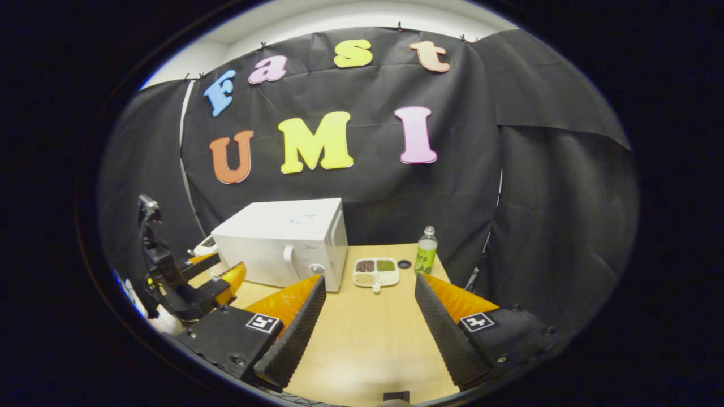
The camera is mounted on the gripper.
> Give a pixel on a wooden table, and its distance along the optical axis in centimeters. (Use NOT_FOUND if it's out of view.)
(367, 333), 37 centimetres
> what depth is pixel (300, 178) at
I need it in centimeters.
82 centimetres
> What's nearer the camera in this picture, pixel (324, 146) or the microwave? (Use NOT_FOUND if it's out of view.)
the microwave
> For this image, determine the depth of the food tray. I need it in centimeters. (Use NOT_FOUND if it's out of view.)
60 centimetres
